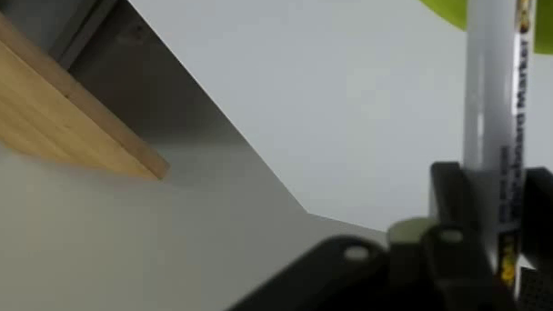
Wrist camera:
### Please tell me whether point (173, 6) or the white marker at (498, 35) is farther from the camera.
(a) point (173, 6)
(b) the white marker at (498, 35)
a

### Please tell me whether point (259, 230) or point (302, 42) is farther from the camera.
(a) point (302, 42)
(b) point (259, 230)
b

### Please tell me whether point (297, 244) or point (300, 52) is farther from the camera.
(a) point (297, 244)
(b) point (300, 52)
a

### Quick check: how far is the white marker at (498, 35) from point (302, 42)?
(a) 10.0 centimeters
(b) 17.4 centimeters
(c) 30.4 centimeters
c

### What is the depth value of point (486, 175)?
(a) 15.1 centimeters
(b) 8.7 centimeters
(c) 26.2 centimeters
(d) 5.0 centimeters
a

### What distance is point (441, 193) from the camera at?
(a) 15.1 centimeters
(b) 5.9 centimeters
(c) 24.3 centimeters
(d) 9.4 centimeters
a

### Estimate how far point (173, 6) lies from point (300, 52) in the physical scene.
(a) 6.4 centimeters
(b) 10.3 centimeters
b

